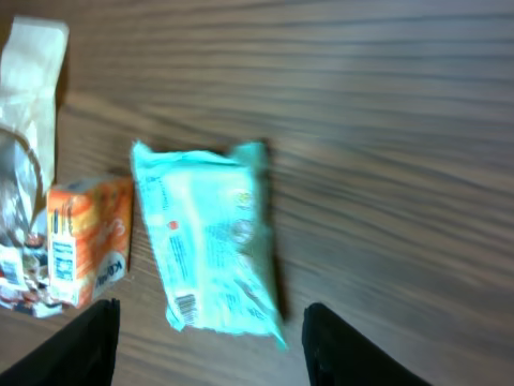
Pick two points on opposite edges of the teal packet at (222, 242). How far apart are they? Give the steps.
Actual span ≈ 6.8 cm
Edge pixels: (153, 249), (271, 238)
Span in the image = √((271 − 153)² + (249 − 238)²) = 119 px
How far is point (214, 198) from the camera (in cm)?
18.0
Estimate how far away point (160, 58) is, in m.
0.205
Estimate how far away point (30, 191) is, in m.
0.255
